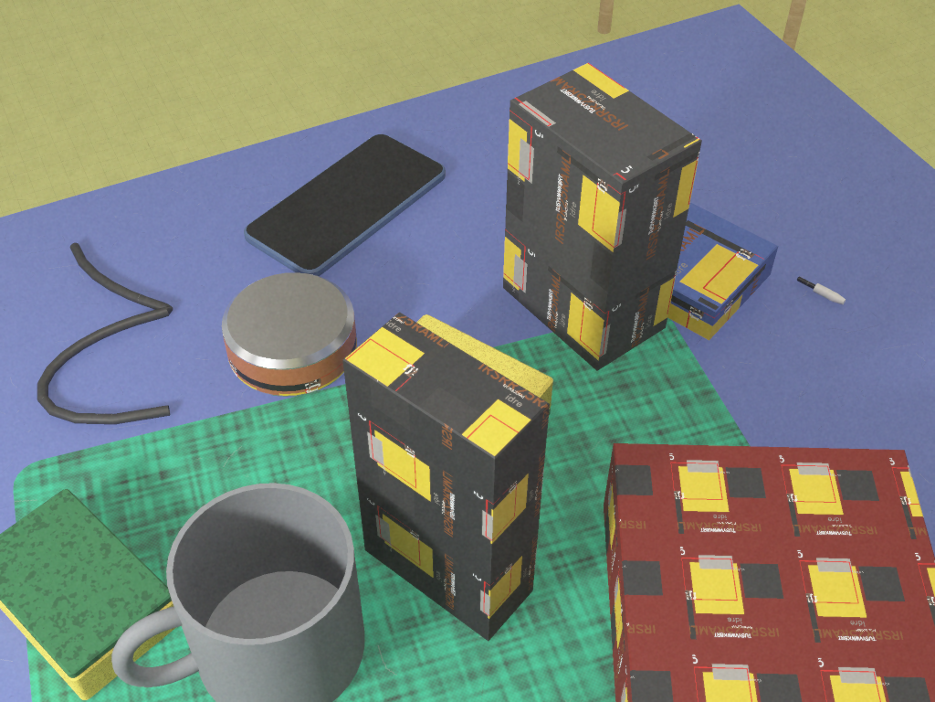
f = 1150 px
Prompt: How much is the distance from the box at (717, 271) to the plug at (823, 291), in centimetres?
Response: 8.1

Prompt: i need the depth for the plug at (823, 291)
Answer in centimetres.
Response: 79.6

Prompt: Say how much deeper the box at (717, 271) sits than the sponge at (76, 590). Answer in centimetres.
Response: 16.7

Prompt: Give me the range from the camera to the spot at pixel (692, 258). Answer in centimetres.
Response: 78.4

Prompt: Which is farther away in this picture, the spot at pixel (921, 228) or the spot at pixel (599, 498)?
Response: spot at pixel (921, 228)

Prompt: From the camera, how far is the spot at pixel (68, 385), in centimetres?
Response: 74.5

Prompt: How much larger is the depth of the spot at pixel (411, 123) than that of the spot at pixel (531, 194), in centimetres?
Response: 21.3

